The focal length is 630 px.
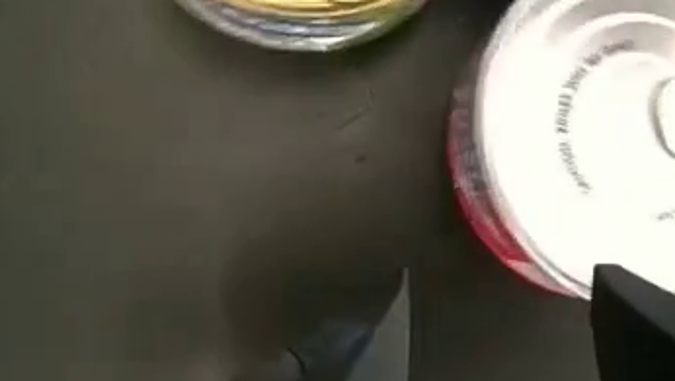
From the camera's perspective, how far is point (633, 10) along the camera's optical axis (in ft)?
0.453

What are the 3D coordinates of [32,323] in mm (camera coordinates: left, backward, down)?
(68, -157, 30)

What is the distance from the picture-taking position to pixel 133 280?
159 millimetres

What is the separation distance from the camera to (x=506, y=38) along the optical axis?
0.134m

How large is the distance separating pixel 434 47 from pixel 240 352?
0.091 meters

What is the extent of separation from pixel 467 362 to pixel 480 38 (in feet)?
0.283

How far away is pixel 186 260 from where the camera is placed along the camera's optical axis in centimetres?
16.0

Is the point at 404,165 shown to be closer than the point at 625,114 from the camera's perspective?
No

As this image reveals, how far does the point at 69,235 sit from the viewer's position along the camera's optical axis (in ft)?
0.522

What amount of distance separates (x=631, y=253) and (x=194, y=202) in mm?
104

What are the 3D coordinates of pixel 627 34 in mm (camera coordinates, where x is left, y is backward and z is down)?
(-68, -138, -37)

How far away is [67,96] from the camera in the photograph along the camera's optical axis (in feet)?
0.529

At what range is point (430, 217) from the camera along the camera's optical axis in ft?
0.535

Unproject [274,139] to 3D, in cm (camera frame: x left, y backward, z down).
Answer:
(1.5, -16.3, -1.3)

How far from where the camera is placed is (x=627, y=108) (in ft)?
0.452

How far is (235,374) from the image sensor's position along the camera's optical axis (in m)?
0.158

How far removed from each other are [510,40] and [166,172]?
0.087 meters

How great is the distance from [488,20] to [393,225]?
62 mm

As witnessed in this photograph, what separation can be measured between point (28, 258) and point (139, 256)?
24mm

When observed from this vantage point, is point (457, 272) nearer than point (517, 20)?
No

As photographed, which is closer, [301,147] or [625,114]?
[625,114]
